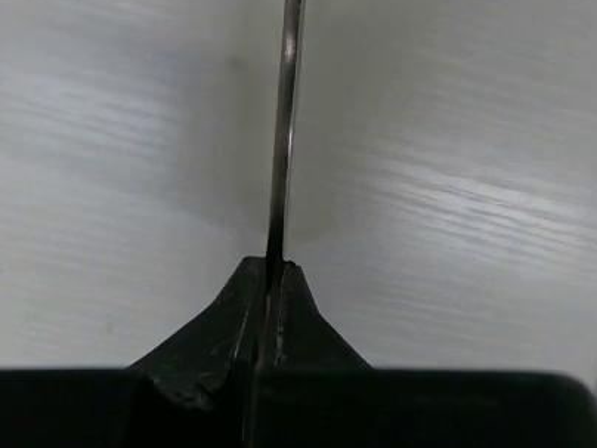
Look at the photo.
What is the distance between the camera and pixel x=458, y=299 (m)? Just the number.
0.182
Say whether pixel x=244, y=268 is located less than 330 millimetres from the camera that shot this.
yes
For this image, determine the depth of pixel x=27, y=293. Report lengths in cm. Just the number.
16.9
